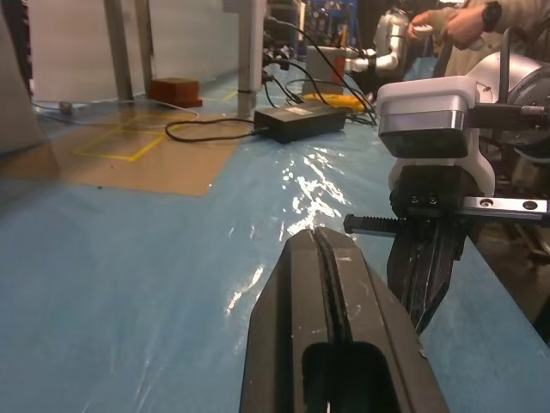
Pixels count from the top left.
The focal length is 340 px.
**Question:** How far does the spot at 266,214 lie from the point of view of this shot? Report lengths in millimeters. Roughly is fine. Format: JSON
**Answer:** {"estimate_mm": 441}

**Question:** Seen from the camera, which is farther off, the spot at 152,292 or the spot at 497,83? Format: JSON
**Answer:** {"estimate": "spot at 152,292"}

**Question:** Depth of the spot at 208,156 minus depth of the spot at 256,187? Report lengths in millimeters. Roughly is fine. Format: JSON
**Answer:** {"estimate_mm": 105}

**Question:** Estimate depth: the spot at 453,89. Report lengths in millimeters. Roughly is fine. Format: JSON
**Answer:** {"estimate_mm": 164}

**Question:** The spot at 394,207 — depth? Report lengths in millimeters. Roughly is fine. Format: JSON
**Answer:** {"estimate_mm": 222}

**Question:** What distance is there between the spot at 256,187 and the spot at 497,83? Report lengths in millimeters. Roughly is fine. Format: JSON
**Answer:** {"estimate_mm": 332}

